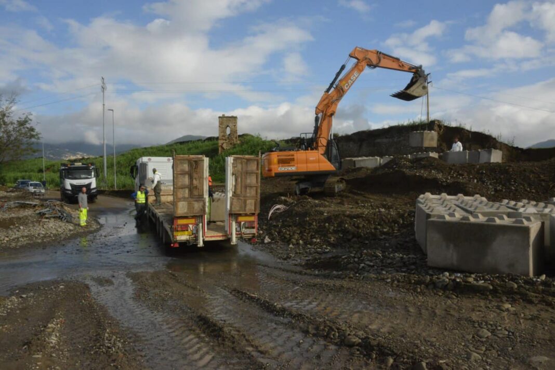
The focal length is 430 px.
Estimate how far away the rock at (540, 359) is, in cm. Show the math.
Endpoints: (528, 359), (549, 359)
Actual span ≈ 19.6 cm
Span in the image = 549 - 528 = 21 px
Distance from the camera = focal length × actual span / span in the image = 430 × 19.6 / 21 = 401.3 cm
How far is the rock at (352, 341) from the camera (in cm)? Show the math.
Endpoints: (344, 340), (361, 340)
Actual span ≈ 18.2 cm
Span in the image = 361 - 344 = 17 px
Distance from the camera = focal length × actual span / span in the image = 430 × 18.2 / 17 = 460.4 cm
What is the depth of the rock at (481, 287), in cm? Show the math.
Endpoints: (470, 285), (492, 288)
Actual span ≈ 30.0 cm
Span in the image = √((492 - 470)² + (288 - 285)²) = 22 px
Distance from the camera = focal length × actual span / span in the image = 430 × 30.0 / 22 = 586.4 cm
